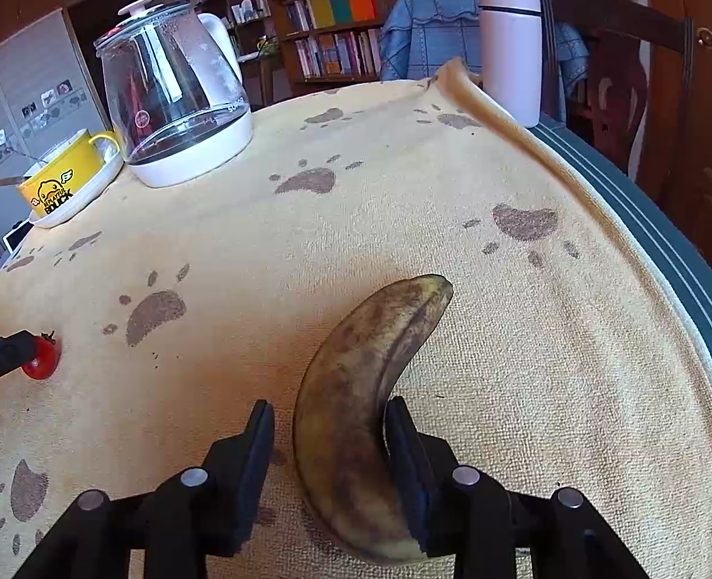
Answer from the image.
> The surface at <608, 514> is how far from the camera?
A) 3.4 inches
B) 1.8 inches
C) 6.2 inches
A
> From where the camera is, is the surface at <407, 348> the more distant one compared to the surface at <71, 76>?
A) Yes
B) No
B
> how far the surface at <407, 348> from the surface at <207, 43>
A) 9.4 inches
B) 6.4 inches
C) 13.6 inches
C
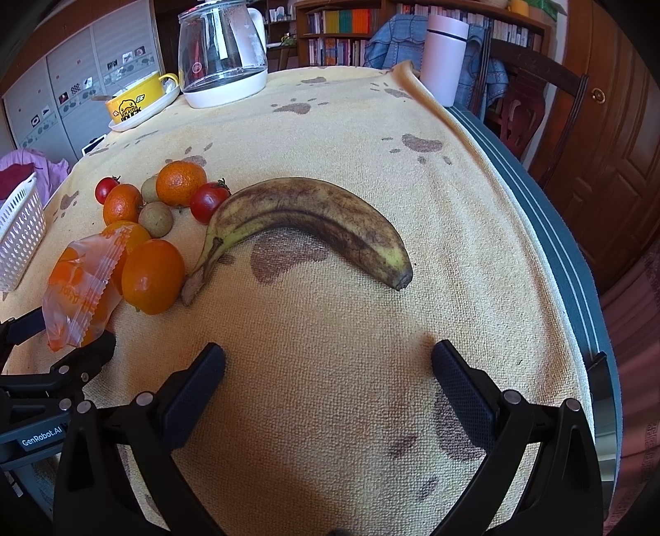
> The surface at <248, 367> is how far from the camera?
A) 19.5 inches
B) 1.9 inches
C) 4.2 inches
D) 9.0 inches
C
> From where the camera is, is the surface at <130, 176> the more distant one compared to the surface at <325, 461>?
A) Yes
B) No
A
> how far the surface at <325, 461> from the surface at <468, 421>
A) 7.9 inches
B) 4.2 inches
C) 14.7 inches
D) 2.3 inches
D
